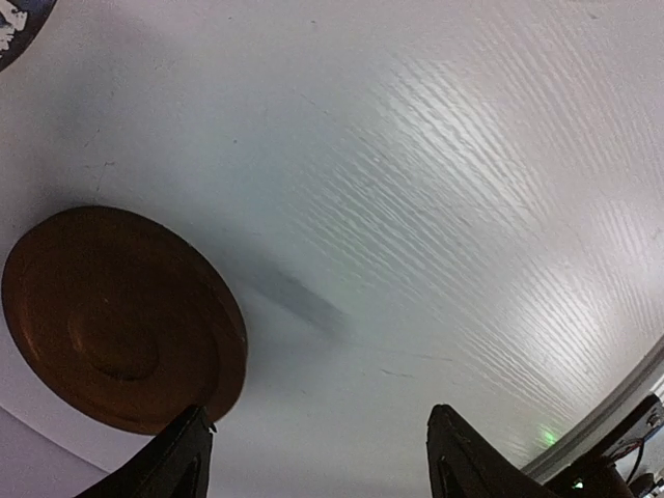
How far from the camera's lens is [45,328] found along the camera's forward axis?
11.3cm

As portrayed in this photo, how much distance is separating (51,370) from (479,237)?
0.629 feet

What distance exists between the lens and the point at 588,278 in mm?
140

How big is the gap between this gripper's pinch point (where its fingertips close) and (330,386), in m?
0.054

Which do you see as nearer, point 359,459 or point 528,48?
point 528,48

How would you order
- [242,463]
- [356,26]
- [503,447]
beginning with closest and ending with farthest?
[356,26], [242,463], [503,447]

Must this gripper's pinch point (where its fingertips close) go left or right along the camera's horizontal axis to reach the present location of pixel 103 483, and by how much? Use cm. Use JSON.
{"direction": "left", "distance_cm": 4.4}

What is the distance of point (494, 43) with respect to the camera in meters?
0.096

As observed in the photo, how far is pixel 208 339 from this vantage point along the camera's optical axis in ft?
0.412

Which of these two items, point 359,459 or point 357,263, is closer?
point 357,263

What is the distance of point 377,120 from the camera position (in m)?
0.104

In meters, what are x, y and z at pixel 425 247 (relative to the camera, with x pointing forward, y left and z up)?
(0.123, -0.037, -0.002)

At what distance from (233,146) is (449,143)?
7.0 centimetres

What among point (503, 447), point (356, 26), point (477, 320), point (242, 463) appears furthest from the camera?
point (503, 447)

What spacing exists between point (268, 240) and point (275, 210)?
11 millimetres

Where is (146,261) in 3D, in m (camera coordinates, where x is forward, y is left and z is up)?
(0.109, 0.059, -0.006)

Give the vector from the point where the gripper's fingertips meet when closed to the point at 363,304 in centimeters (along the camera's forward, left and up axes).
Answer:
(3.7, -1.6, 3.0)

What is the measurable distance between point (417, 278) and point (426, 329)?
0.085 feet

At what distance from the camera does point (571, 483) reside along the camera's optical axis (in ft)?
0.669

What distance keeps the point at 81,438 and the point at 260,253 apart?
0.561ft

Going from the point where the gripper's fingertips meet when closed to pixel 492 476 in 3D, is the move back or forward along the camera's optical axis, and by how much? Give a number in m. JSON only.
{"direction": "back", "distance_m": 0.037}

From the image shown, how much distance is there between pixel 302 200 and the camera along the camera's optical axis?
0.369 feet

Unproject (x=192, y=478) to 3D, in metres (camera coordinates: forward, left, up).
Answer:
(0.077, 0.035, -0.064)

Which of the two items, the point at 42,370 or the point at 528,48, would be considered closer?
the point at 528,48

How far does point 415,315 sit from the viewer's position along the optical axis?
13.5cm

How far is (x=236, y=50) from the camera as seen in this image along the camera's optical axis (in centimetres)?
9.2

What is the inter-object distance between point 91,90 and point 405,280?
12.8 cm
